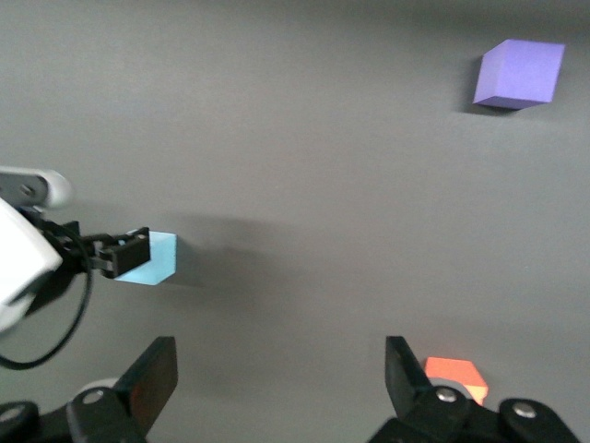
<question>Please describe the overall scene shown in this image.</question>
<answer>The image shows a plain grey surface with a purple block, a light blue block and an orange block spread across it. Two black gripper fingers extend from the bottom edge, and part of a white and black robotic device with a cable enters from the left beside the light blue block.</answer>
<question>Say the depth of the spot at [455, 173].</question>
<answer>~0.467 meters</answer>
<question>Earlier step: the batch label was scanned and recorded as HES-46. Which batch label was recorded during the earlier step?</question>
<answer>HES-46</answer>
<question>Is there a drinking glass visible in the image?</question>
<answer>No, there is no drinking glass visible in the image.</answer>
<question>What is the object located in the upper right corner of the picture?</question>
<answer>It is a purple block.</answer>
